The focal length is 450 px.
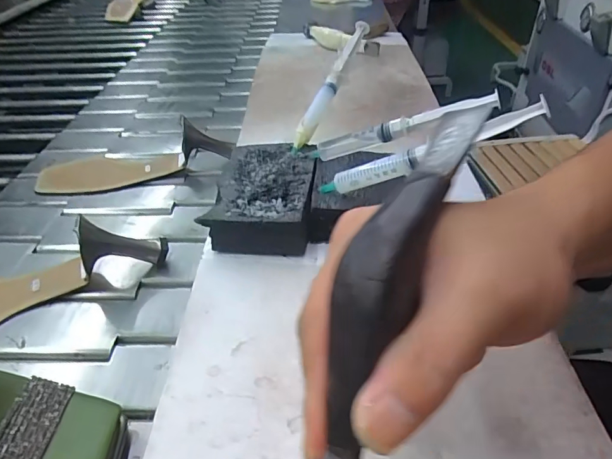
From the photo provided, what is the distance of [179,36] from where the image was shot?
3.559 ft

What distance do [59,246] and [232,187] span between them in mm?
215

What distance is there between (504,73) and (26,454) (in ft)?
9.225

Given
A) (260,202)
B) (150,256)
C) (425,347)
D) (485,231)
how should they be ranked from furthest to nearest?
(150,256)
(260,202)
(485,231)
(425,347)

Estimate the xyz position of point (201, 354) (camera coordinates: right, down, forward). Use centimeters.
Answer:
(-6.6, 8.0, 28.8)

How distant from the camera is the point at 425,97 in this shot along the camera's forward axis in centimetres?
61.0

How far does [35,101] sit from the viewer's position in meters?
0.792

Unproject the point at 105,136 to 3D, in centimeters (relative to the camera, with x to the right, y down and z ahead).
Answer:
(-29.9, -13.9, 67.7)

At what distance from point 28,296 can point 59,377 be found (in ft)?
0.321

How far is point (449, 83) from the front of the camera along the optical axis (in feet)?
8.388

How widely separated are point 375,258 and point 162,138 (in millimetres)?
566

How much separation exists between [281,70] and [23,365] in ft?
1.721

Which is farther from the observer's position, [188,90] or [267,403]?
[188,90]

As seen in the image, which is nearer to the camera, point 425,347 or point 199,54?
point 425,347

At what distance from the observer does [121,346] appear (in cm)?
36.4

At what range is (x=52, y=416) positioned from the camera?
286 millimetres

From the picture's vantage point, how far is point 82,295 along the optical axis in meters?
0.409

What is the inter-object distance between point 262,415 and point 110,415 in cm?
11.4

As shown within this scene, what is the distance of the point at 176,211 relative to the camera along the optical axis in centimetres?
50.8

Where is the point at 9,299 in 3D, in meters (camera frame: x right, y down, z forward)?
(-0.262, 0.062, 0.401)

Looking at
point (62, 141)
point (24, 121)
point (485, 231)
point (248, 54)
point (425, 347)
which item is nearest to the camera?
point (425, 347)

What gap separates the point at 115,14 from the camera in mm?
1217

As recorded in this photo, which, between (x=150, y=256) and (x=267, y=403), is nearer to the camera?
(x=267, y=403)
